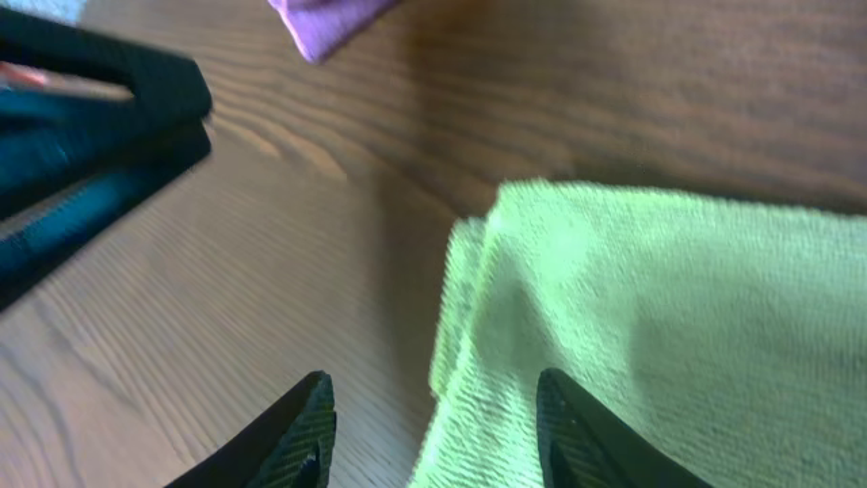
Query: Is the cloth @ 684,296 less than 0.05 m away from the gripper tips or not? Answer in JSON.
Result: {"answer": false}
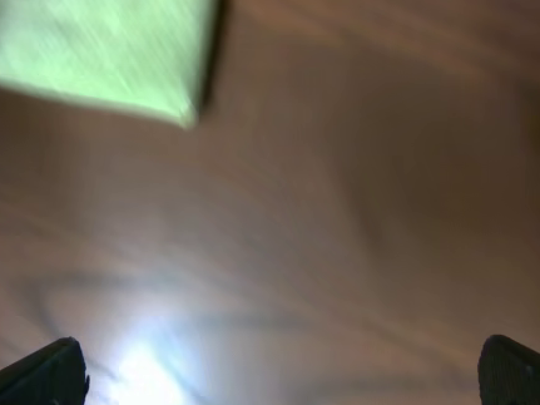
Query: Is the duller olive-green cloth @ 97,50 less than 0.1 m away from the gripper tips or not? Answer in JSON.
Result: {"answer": false}
